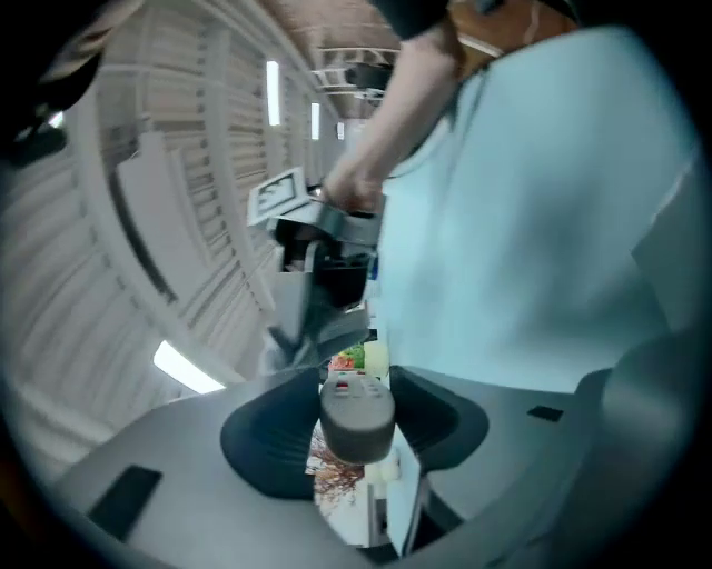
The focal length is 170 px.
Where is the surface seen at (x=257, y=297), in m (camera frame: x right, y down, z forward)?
(-2.360, 0.372, 3.732)

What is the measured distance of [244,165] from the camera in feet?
9.107

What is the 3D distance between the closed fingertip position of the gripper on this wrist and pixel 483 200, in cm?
18.3

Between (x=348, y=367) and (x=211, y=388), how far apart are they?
2217mm

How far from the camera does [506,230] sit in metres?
0.110

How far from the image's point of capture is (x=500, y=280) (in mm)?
120

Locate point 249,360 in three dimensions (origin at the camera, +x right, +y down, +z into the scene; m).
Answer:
(-2.245, 1.682, 3.056)

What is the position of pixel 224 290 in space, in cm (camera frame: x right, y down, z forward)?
(-241.7, 16.0, 265.1)

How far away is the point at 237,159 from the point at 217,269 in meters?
2.266

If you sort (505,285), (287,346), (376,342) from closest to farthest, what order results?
(505,285) < (287,346) < (376,342)

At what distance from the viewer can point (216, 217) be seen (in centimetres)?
232.3

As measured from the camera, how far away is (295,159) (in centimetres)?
460.7

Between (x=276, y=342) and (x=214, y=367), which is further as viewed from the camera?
(x=214, y=367)

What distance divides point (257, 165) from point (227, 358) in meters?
4.335

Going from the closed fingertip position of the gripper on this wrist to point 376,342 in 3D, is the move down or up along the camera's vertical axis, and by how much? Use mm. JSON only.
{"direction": "down", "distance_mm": 155}

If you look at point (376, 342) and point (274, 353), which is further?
point (376, 342)

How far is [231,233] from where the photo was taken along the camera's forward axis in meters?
2.694

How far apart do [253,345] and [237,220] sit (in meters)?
2.650

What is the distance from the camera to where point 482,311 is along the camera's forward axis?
0.470 feet

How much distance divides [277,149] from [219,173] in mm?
2152

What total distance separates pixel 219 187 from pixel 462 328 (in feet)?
11.494

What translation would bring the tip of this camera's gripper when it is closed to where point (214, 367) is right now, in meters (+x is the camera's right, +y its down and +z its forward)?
(-2.111, 1.224, 1.806)

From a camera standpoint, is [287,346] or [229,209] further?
[229,209]

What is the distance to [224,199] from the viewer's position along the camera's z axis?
7.508 ft

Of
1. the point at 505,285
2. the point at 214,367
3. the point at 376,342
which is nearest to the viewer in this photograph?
the point at 505,285

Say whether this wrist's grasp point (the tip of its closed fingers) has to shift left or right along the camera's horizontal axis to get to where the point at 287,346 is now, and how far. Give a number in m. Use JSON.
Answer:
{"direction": "left", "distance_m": 0.076}

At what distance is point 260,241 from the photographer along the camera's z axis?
3.877 m
